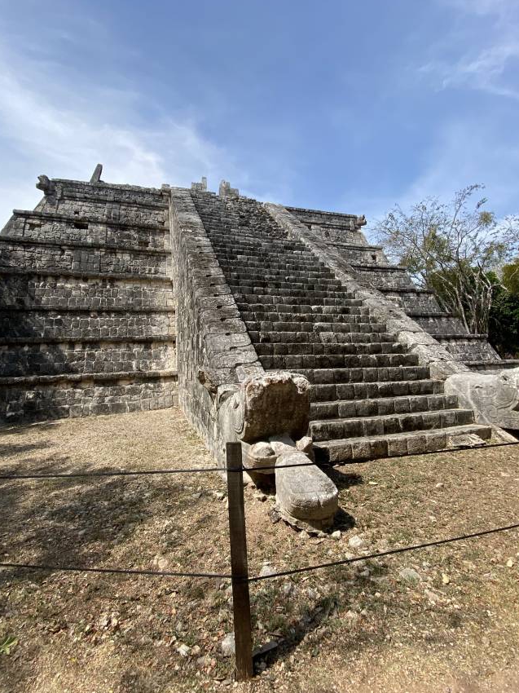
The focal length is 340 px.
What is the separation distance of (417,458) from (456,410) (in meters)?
1.38

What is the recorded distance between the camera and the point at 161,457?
4.95m

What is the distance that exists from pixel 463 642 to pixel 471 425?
376 centimetres

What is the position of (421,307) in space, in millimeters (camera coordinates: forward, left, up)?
(12913, -6041, 1513)

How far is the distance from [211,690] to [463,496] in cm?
294

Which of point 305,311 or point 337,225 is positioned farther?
point 337,225

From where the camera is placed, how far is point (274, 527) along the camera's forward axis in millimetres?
3142

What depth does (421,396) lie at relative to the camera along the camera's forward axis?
5.55 m

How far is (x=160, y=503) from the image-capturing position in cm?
364

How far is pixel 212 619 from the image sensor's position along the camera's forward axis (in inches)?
88.1

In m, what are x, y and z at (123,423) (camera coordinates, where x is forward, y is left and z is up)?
(7.07, 2.88, -1.59)

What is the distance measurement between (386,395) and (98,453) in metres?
4.65

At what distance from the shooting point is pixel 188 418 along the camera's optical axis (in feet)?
23.2

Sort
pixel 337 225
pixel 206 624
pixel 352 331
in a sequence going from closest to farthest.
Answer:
pixel 206 624 < pixel 352 331 < pixel 337 225

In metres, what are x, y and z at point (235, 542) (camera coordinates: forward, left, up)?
(1.86, 0.13, -1.04)

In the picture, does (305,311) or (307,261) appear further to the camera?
(307,261)

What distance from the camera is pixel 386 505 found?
3433mm

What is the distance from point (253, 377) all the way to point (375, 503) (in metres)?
1.71

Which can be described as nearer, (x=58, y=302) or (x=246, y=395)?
(x=246, y=395)

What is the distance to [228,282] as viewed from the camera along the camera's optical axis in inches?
308

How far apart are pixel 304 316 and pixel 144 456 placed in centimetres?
405

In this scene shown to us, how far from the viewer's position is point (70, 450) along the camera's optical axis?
5.37 meters

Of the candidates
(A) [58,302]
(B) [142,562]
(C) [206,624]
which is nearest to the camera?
(C) [206,624]
